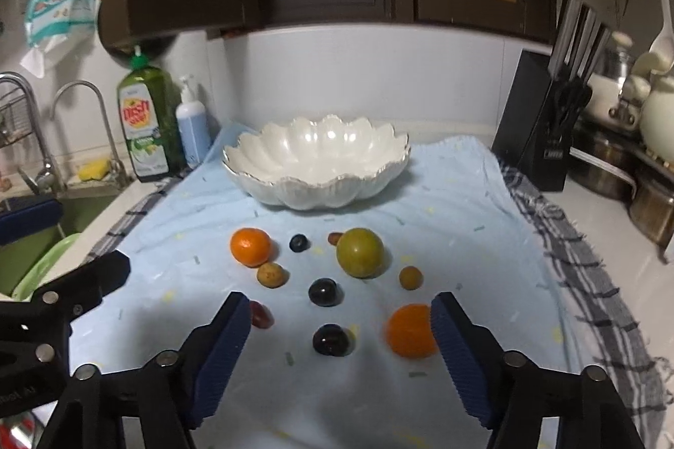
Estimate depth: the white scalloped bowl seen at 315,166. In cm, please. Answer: 54.0 cm.
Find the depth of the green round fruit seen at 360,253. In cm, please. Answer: 29.3 cm.
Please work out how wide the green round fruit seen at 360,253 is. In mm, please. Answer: 47 mm.
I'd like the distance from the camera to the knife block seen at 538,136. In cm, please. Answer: 42.2 cm.
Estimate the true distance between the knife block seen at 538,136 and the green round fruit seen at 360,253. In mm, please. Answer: 366 mm.
